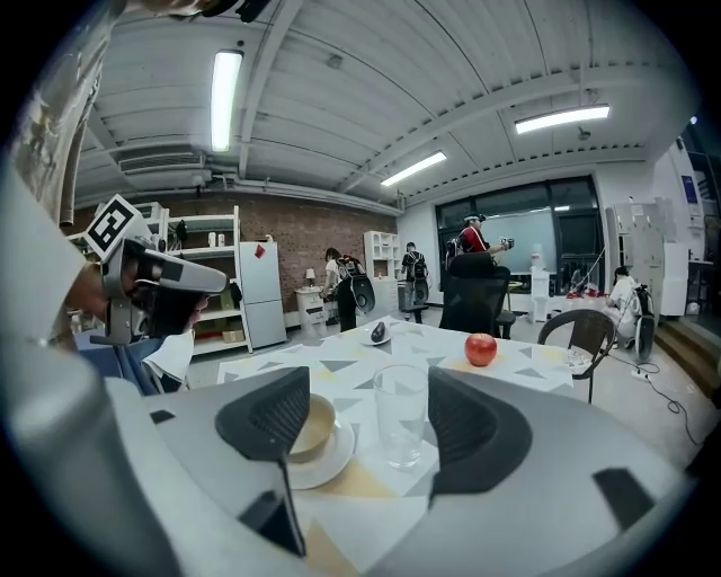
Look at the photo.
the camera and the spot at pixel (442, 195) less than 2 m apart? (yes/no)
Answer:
no
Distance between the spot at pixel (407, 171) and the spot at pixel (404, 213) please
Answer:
about 2.15 m
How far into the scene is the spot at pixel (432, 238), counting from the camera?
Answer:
about 3.93 m
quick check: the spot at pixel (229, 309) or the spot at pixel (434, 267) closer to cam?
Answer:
the spot at pixel (229, 309)
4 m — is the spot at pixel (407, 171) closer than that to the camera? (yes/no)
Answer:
yes
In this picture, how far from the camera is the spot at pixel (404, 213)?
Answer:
about 4.43 m
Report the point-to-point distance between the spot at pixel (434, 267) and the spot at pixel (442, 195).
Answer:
about 1.72 m
